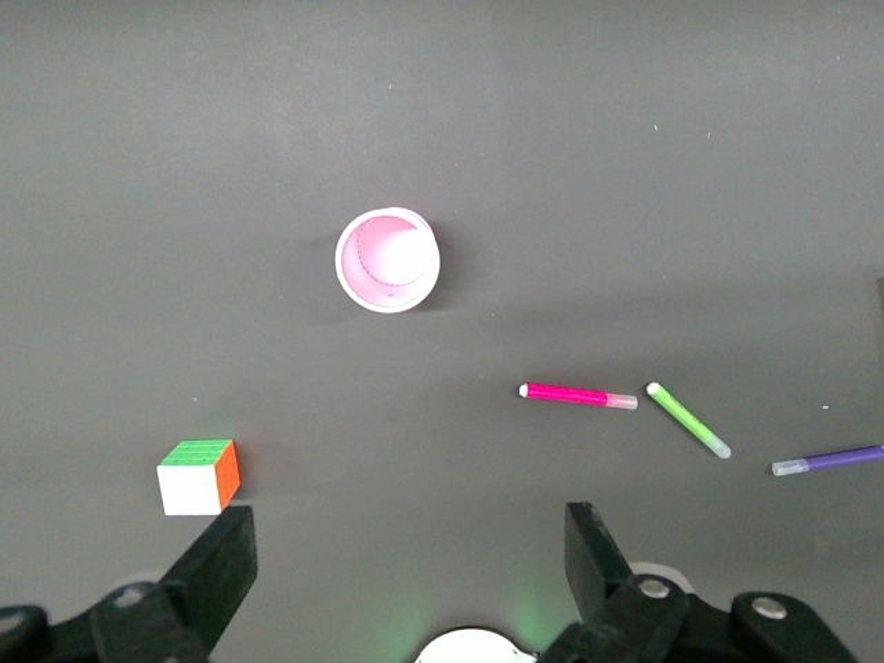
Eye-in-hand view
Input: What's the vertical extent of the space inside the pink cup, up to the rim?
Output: 9.6 cm
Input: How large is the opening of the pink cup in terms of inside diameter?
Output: 8.2 cm
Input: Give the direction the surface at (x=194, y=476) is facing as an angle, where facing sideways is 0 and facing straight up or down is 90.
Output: 86 degrees
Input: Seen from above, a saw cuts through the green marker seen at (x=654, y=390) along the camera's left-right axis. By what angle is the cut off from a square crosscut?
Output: 49 degrees
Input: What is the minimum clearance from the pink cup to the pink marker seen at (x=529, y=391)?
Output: 16.1 cm
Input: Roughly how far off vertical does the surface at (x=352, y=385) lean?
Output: 90 degrees
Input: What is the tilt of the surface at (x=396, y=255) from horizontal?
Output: 2 degrees
